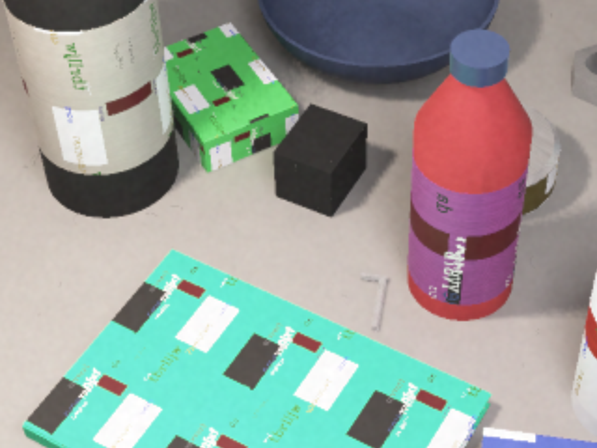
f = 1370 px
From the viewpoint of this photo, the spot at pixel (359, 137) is 866mm away.
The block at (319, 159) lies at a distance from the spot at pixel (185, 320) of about 132mm.
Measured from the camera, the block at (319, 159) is 851mm away.
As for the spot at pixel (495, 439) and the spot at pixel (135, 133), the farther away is the spot at pixel (135, 133).
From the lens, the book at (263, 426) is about 757mm away.
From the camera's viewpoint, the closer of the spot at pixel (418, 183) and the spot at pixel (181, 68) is the spot at pixel (418, 183).
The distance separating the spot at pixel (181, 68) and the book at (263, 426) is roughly 283mm.
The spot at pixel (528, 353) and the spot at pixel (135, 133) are 269mm apart.
